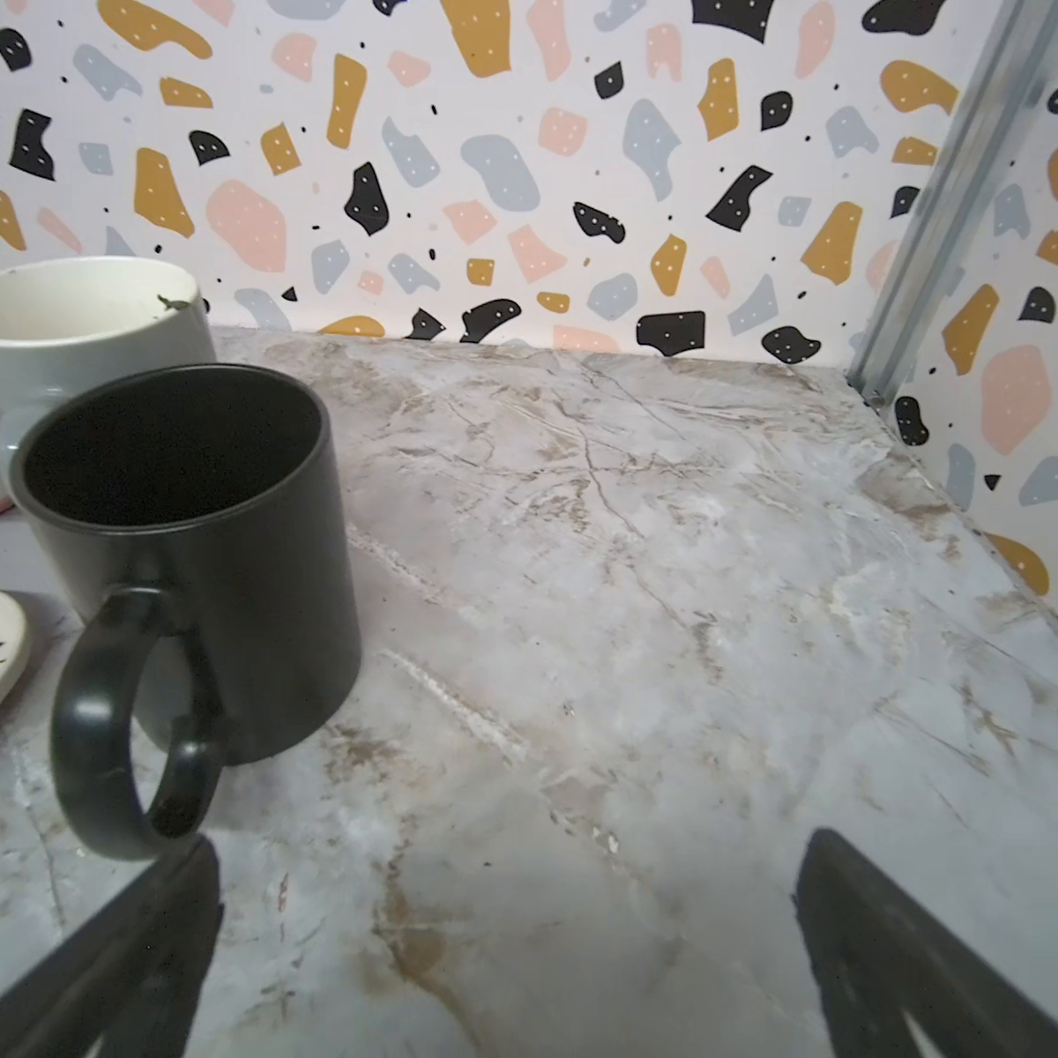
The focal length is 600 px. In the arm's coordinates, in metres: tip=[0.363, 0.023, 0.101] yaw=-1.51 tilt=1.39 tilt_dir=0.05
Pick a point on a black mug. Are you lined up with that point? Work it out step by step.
Black mug: at (227, 549)
Where the gripper would land, going straight down: (480, 1044)
Error right in the image ≈ -0.070 m
Error up in the image ≈ 0.071 m
Image right, in the arm's axes = (cos(yaw), sin(yaw)) = (cos(-1.51), sin(-1.51)) = (0.061, -0.998)
Image up, in the arm's axes = (-sin(yaw), cos(yaw)) = (0.998, 0.061)
Move = error right × image right + error up × image up = -0.070 × (0.061, -0.998) + 0.071 × (0.998, 0.061) = (0.067, 0.074) m
New position = tip + move = (0.363, 0.023) + (0.067, 0.074) = (0.430, 0.097) m
Distance to move = √(0.067² + 0.074²) = 0.100 m
Lined up (within 0.02 m)? 0.100 ≥ 0.02, so no
